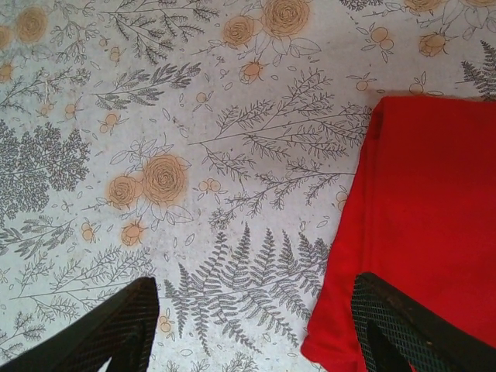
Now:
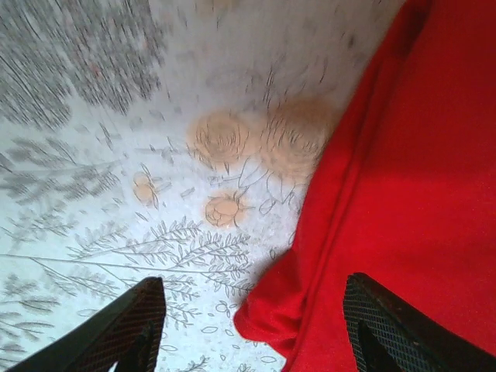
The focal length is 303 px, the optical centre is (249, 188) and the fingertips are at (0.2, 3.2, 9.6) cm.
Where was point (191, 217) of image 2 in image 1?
[114, 243]
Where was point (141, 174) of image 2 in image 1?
[85, 224]
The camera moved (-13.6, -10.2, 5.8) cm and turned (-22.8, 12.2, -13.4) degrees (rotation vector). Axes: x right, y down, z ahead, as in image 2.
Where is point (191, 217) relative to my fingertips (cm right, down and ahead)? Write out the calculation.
Match in image 1: (114, 243)
Lens distortion: small
Without the rotation = (114, 243) rotated by (22.8, -12.2, 13.4) degrees = (25, 73)
Disparity in x = 25 - 191 = -166 px
Pixels from centre = 25 - 249 = -224 px
Depth = (focal length · move right - pixels from centre · move ahead) / disparity = (303 · (-13.6) - (-224) · 5.8) / (-166) = (-4120.8 - (-1299.2)) / (-166) = -2821.6 / (-166) = 17.0 cm
Right of the camera = (x - centre x) · depth / focal length = (191 - 249) · 17.0 / 303 = -3.3 cm
Down from the camera = (y - centre y) · depth / focal length = (217 - 188) · 17.0 / 303 = 1.6 cm
From the fingertips = (right, down, depth) - fingertips = (-3.3, 1.6, 17.0) - (0.2, 3.2, 9.6) = (-3.5, -1.6, 7.4) cm
If I closed now, would that point be between the fingertips? no
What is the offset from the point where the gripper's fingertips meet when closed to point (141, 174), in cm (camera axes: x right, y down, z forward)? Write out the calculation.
Match in image 1: (85, 224)
Lens distortion: small
Without the rotation = (85, 224) rotated by (22.8, -12.2, 13.4) degrees = (-15, 39)
Disparity in x = -15 - 141 = -156 px
Pixels from centre = -15 - 249 = -264 px
Depth = (focal length · move right - pixels from centre · move ahead) / disparity = (303 · (-13.6) - (-264) · 5.8) / (-156) = (-4120.8 - (-1531.2)) / (-156) = -2589.6 / (-156) = 16.6 cm
Right of the camera = (x - centre x) · depth / focal length = (141 - 249) · 16.6 / 303 = -5.9 cm
Down from the camera = (y - centre y) · depth / focal length = (174 - 188) · 16.6 / 303 = -0.8 cm
From the fingertips = (right, down, depth) - fingertips = (-5.9, -0.8, 16.6) - (0.2, 3.2, 9.6) = (-6.1, -4.0, 7.0) cm
If I closed now, would that point be between the fingertips? no
